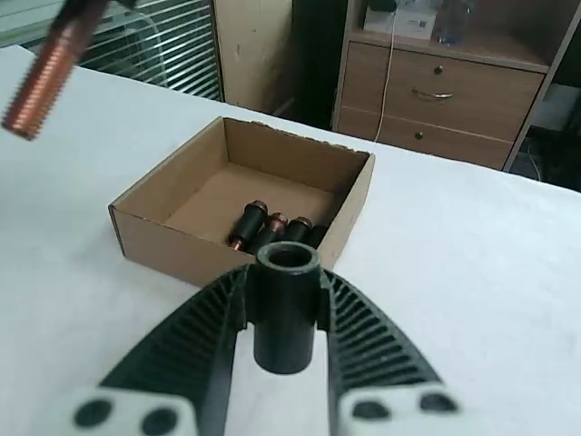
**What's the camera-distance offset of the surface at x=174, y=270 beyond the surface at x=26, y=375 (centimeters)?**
Close to 5.7 centimetres.

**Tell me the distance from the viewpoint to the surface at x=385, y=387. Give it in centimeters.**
I'd say 8.2 centimetres.

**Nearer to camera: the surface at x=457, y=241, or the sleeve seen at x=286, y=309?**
The sleeve seen at x=286, y=309 is nearer.

